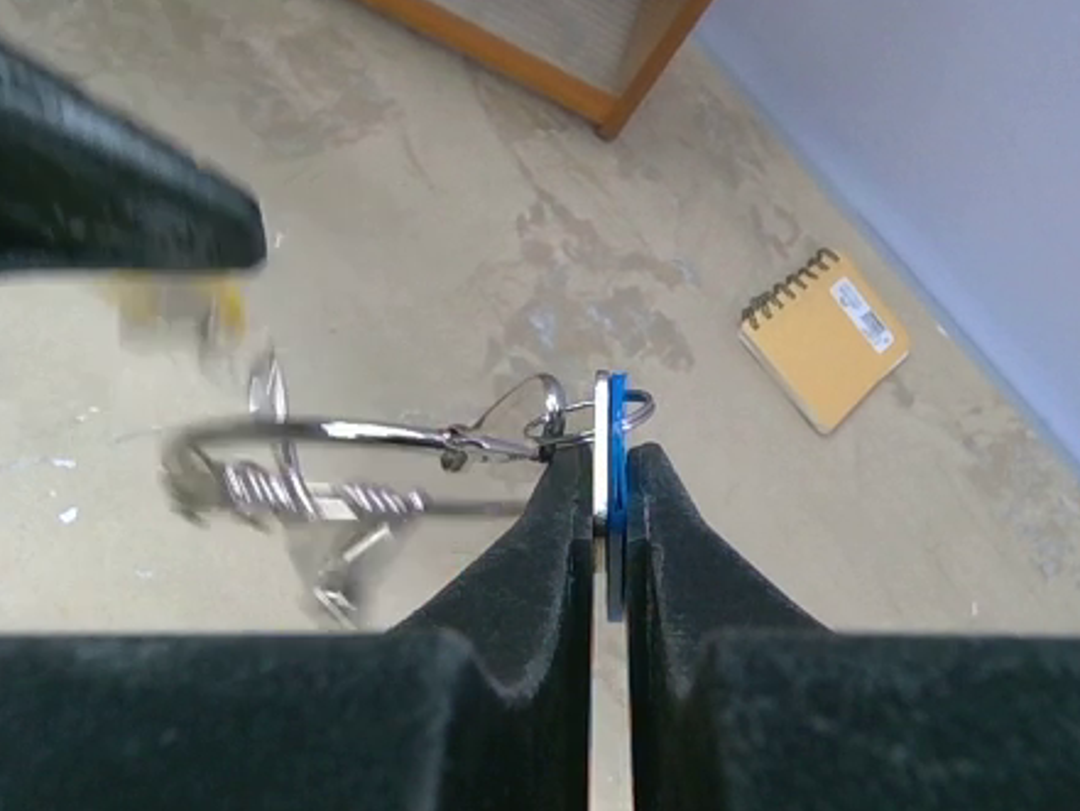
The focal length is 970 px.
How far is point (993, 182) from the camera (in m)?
0.61
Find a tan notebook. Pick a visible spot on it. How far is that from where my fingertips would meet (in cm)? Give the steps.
Where the fingertips would meet: pixel (611, 460), depth ≈ 15.0 cm
Tan notebook: pixel (824, 334), depth ≈ 58.0 cm
Forward = object depth - fingertip depth = 58.0 - 15.0 = 43.0 cm
Right of the fingertips ≈ 12.4 cm
Down from the fingertips ≈ -3.0 cm
Distance = sqrt(forward^2 + right^2 + down^2) = sqrt(43.0^2 + 12.4^2 + (-3.0)^2) = 44.9 cm
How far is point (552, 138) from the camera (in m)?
0.57
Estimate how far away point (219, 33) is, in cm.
50.0
